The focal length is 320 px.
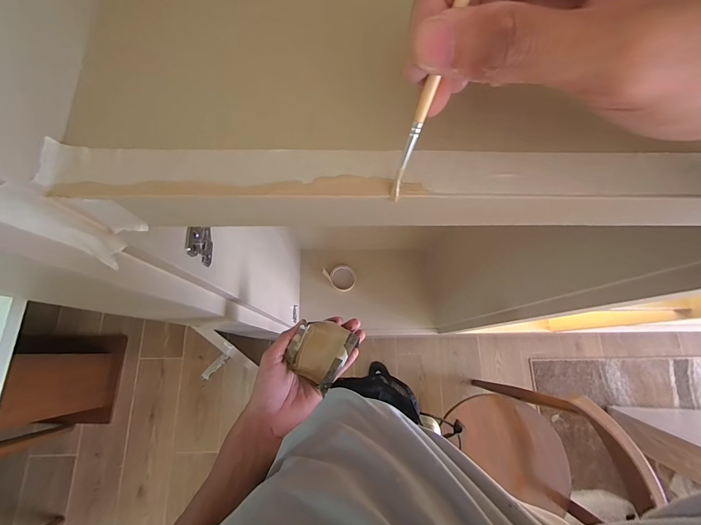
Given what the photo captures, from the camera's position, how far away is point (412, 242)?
3.344ft

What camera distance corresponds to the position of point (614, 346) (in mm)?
1551

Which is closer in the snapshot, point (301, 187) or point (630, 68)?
point (630, 68)

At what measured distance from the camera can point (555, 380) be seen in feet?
4.97

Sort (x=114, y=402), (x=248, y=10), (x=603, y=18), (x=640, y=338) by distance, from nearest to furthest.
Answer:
(x=603, y=18), (x=248, y=10), (x=114, y=402), (x=640, y=338)

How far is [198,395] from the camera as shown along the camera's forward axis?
57.01 inches

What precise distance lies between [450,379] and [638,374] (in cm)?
88.9

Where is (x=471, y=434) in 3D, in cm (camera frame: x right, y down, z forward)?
(40.0, 56.9, 106.3)

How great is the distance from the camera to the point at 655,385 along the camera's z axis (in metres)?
1.51

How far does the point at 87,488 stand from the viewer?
1302 millimetres

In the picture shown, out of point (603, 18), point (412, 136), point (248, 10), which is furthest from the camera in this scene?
point (248, 10)

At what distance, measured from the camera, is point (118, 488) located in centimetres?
130.9

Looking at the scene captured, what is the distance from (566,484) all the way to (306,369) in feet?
3.72

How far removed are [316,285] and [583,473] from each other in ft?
4.96

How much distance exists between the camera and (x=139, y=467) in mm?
1339

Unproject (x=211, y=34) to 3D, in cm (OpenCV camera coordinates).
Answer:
(-13.6, -22.3, 31.4)

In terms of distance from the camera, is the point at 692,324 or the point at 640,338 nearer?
the point at 692,324

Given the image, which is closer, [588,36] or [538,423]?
[588,36]

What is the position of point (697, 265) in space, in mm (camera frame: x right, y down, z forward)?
(315, 3, 292)

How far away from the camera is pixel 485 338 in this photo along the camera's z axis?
1520 millimetres

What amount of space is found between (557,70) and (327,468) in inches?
15.19

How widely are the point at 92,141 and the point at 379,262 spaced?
92.0 cm

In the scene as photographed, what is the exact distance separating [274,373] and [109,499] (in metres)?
1.49
